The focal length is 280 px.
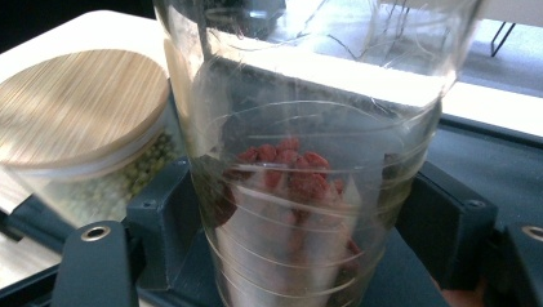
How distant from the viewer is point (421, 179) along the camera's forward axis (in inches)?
3.02

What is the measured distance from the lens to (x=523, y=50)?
1.60 m

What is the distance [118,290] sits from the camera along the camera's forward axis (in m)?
0.05

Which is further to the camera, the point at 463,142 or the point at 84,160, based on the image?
the point at 463,142

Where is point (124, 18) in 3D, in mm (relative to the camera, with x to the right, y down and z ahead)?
(-199, -182, 376)

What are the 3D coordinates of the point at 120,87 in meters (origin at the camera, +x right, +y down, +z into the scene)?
(-0.058, -0.026, 0.108)

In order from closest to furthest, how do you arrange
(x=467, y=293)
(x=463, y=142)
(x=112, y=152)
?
(x=467, y=293) → (x=112, y=152) → (x=463, y=142)

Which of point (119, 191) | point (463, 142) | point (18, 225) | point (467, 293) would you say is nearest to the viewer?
point (467, 293)

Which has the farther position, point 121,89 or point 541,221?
point 541,221

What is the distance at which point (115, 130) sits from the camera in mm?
93

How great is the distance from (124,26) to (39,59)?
10.5cm

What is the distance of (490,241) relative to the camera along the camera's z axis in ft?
0.22

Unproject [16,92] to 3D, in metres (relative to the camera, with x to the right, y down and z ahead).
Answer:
(-0.097, -0.023, 0.106)

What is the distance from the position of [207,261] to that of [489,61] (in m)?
1.95

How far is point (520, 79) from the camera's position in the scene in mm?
1433

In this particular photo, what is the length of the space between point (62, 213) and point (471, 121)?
26.5 cm

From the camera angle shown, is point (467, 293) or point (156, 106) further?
point (156, 106)

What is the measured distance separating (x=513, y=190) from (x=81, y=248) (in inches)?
9.01

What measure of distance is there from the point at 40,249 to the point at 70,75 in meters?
0.12

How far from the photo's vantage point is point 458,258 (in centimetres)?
6.8

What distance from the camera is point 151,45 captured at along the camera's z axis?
32.6 cm

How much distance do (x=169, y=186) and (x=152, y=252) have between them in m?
0.02

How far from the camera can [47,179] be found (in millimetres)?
94
